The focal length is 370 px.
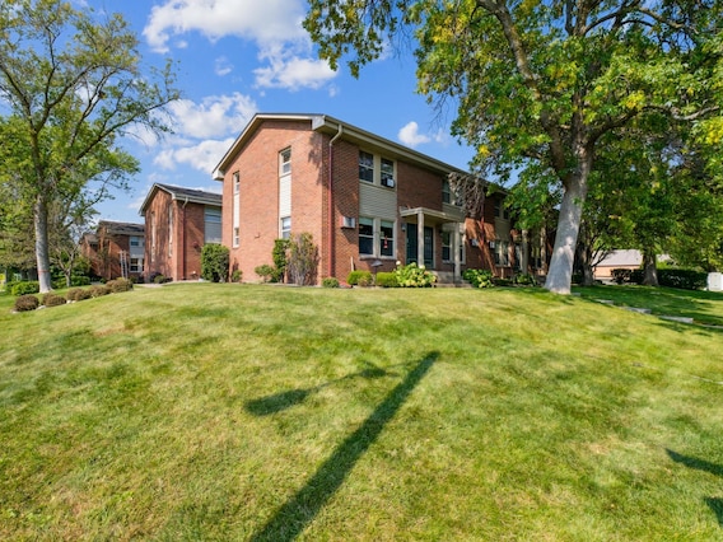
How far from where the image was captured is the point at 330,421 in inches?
136

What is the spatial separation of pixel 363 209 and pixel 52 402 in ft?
40.6

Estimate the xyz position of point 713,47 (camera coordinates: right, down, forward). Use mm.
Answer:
(7513, -4767, 7671)

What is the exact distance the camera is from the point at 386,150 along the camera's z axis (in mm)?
15476

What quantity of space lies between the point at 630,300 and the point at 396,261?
9283mm

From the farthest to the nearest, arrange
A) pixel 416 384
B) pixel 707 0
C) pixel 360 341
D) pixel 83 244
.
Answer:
pixel 83 244, pixel 707 0, pixel 360 341, pixel 416 384

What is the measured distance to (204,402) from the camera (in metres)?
3.69

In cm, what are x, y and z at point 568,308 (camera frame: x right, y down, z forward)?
(531, 96, 927)

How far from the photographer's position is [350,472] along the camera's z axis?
110 inches

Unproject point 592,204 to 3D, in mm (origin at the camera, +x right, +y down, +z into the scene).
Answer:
(10096, -2923, 15779)

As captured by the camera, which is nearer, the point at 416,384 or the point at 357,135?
the point at 416,384

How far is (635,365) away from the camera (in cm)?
564

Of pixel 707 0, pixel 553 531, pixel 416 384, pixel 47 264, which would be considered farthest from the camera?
pixel 47 264

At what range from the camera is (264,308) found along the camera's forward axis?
7174mm

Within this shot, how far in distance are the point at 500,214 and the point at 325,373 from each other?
2164 cm

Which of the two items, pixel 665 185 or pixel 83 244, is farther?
pixel 83 244

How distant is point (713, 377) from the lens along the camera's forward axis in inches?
210

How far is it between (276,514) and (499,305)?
7567 mm

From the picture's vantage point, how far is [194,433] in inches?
126

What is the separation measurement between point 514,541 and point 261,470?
1800mm

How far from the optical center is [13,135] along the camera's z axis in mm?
18018

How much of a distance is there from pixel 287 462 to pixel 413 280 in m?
11.3

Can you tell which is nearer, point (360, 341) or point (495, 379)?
point (495, 379)
